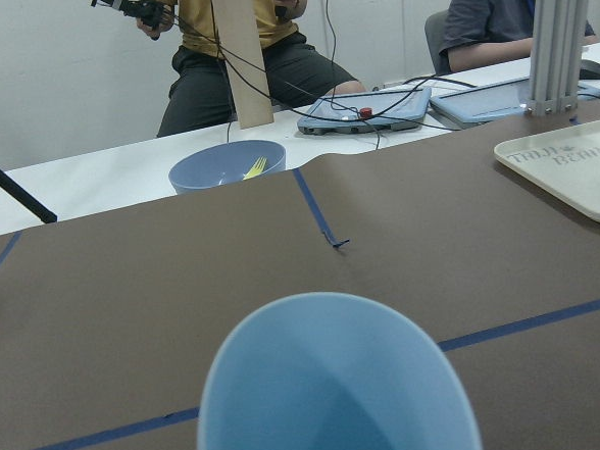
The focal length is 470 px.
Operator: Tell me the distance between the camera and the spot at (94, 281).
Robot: About 20.4 inches.
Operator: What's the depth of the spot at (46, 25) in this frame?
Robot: That's 84.0 inches.
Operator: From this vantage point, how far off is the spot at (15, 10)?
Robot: 81.8 inches from the camera.
